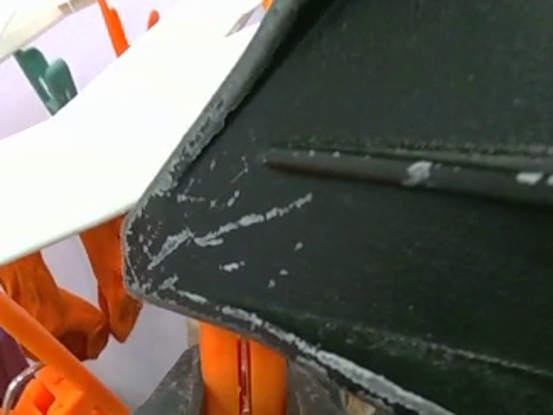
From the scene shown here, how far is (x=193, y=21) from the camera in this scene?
0.466 ft

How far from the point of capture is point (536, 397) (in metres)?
0.063

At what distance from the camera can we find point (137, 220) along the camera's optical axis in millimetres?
93

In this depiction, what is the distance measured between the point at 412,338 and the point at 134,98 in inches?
2.72

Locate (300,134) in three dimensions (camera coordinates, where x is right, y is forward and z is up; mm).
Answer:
(3, 76, 8)

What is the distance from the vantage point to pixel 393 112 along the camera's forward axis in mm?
69

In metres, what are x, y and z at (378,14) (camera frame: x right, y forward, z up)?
(0.010, 0.068, 0.019)

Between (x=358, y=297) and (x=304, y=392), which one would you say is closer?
(x=358, y=297)

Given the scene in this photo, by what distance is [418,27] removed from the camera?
2.60 inches

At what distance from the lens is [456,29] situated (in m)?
0.064

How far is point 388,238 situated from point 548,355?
0.020 metres

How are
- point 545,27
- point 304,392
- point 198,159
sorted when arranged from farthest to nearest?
point 304,392
point 198,159
point 545,27

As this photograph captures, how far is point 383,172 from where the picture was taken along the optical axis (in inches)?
2.80

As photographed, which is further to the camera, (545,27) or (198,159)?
(198,159)

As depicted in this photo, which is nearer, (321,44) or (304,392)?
(321,44)

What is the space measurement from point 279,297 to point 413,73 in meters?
0.031

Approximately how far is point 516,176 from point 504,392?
21 millimetres

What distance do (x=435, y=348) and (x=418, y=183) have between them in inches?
0.70

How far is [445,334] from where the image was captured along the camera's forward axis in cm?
6.9

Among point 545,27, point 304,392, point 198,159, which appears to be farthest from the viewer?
point 304,392

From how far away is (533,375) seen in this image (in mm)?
64

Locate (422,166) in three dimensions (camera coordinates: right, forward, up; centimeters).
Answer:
(1.5, 6.8, 0.4)
